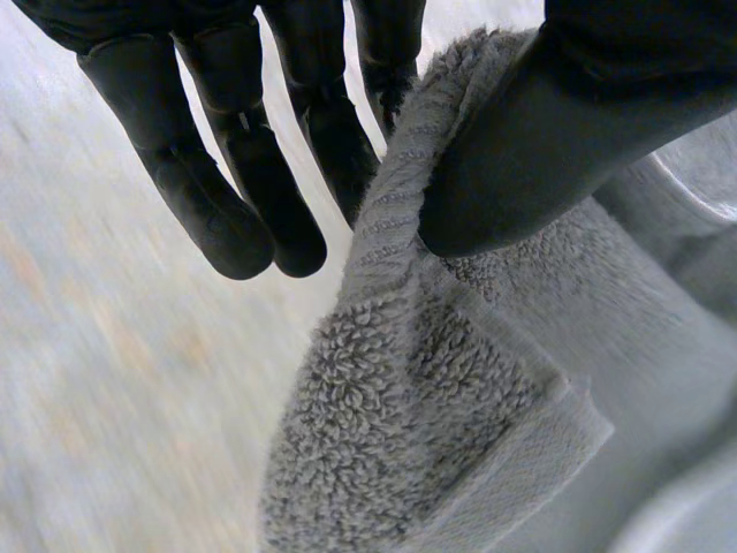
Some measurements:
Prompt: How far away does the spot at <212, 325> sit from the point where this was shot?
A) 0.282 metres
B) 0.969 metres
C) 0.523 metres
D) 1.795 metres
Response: C

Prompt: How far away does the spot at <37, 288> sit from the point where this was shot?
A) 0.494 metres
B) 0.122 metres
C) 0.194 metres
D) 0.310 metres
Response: A

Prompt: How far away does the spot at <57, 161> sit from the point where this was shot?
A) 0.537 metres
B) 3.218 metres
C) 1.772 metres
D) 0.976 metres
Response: A

